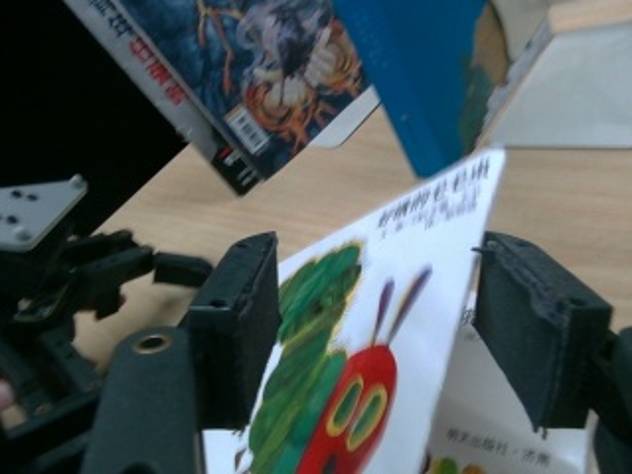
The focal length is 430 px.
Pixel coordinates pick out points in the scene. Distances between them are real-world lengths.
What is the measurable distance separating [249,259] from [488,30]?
24.6cm

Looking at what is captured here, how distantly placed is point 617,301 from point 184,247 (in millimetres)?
321

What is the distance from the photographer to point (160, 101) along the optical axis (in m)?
0.35

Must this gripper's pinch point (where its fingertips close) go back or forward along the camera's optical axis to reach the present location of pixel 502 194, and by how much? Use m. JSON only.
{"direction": "forward", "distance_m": 0.119}

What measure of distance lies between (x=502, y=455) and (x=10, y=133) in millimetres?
870

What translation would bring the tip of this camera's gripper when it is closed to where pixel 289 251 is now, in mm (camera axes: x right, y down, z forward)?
(-34, 4, 185)

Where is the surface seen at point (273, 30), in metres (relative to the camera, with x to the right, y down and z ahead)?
(-0.036, -0.179, 0.374)

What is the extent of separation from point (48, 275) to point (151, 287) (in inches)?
4.94

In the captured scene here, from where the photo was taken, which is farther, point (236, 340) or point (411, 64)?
point (411, 64)

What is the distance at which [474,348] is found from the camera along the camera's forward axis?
0.17 metres

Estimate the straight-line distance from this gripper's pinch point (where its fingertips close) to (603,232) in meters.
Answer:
0.13

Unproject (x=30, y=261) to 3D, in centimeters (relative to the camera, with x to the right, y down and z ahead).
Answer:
(-14.5, 1.3, 22.8)

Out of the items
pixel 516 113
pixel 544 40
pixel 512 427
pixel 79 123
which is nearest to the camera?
pixel 512 427

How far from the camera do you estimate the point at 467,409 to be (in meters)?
0.16

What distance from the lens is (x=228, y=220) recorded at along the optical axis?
1.234ft

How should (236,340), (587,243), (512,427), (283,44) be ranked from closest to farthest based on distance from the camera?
(236,340), (512,427), (587,243), (283,44)

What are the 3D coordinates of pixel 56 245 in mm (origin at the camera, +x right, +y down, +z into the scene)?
(-140, 5, 241)

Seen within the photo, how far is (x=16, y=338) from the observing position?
0.724ft

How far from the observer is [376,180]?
0.996 feet

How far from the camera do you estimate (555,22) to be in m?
0.33

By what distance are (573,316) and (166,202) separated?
1.520ft

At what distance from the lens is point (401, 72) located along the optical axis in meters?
0.22

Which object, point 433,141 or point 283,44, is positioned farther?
point 283,44

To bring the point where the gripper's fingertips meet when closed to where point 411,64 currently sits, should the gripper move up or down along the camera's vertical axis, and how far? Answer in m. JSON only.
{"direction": "up", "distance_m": 0.097}

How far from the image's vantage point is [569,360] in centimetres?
6.6

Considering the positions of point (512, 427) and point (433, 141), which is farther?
point (433, 141)

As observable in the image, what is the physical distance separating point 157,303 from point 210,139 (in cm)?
14.2
